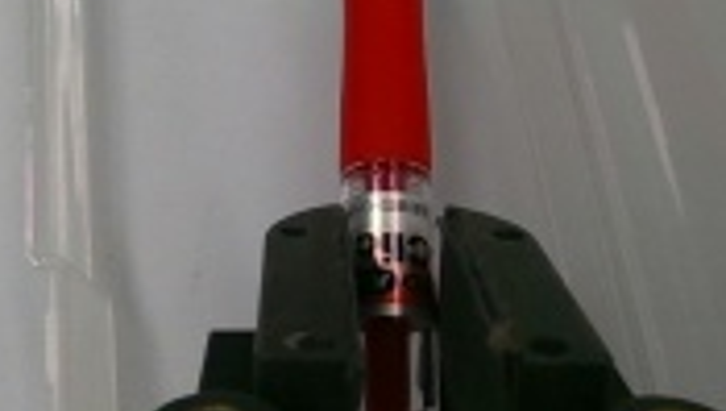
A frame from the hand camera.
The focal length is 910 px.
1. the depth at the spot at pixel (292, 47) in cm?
14.1
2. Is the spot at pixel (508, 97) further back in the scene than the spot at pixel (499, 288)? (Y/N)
Y
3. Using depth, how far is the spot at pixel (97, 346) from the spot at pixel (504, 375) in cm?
7.3
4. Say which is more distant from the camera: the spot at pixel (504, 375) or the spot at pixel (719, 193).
spot at pixel (719, 193)
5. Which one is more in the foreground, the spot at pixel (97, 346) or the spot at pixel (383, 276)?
spot at pixel (383, 276)
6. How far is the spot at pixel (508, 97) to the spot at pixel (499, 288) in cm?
6.2
